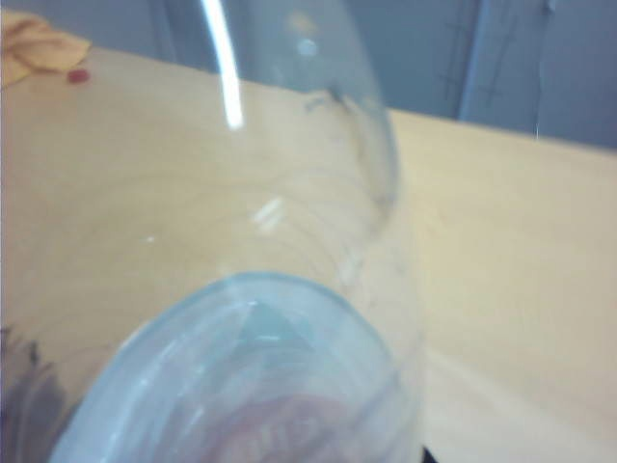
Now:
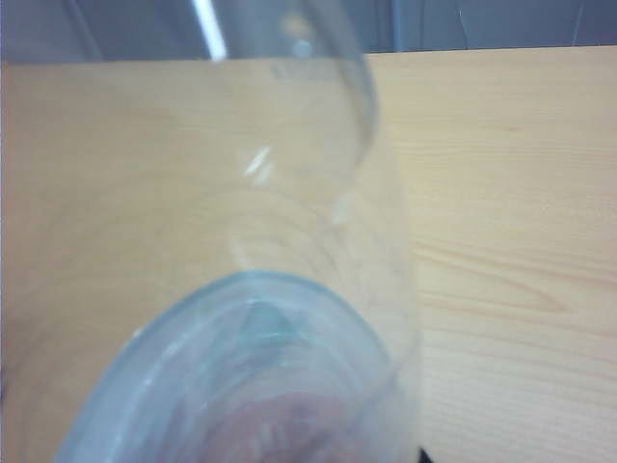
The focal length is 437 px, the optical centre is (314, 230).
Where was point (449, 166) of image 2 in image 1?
[575, 295]
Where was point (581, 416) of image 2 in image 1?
out of view
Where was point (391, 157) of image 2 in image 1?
[510, 268]
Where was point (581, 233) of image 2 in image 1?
out of view
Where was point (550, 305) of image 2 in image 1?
out of view
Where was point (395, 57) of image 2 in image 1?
[501, 133]
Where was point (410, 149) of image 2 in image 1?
[528, 261]
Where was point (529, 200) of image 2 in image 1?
out of view
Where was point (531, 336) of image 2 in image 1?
out of view
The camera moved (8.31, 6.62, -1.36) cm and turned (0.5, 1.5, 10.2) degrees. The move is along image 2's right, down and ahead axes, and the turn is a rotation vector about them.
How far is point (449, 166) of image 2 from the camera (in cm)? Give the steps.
Same point in image 1: (575, 295)
Lens distortion: small
Without the rotation = (575, 295) rotated by (-0.5, -1.5, -10.2) degrees = (568, 252)
Parallax in x = 568 - 449 = 119 px
Pixels from centre = 568 - 314 = 254 px
Depth = (focal length × move right - pixels from centre × move ahead) / parallax = (437 × 8.31 - 254 × (-1.36)) / 119 = (3631.47 - (-345.44)) / 119 = 3976.91 / 119 = 33.4 cm
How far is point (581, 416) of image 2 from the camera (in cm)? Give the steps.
Same point in image 1: out of view, so can't triangulate
Depth by eye ≈ 18.3 cm
